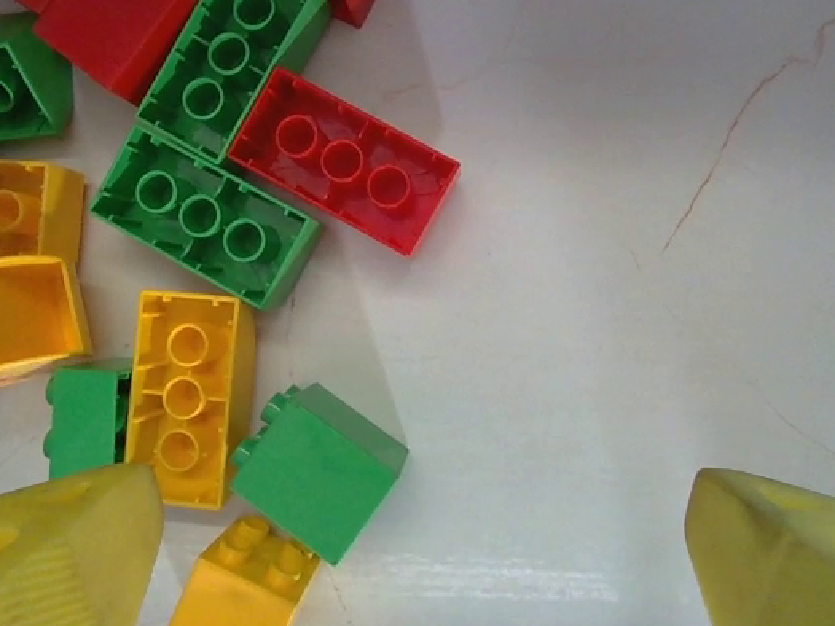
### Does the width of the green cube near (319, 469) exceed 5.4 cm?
no

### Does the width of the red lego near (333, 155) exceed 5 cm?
no

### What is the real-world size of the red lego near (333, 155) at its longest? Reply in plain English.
About 6.3 cm.

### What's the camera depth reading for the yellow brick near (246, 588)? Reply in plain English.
Around 17.4 cm.

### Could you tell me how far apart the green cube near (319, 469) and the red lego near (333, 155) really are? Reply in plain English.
They're about 9.1 cm apart.

